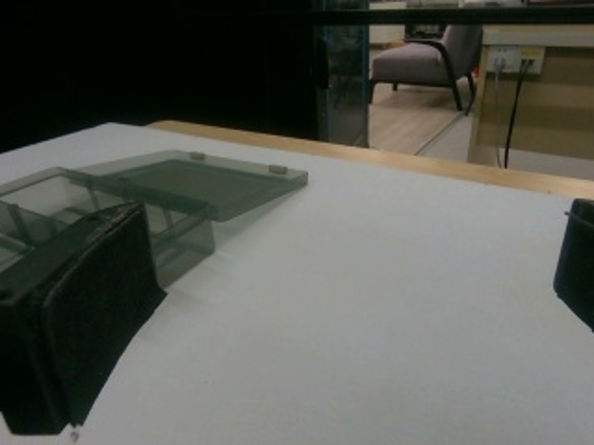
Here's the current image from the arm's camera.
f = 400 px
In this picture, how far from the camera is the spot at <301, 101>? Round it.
59 inches.
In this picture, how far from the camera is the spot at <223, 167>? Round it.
19 inches.
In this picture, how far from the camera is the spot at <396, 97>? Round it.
149 inches.
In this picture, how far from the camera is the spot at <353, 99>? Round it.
70 inches.
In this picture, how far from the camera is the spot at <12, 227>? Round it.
14 inches.
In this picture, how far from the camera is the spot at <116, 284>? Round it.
3 inches.
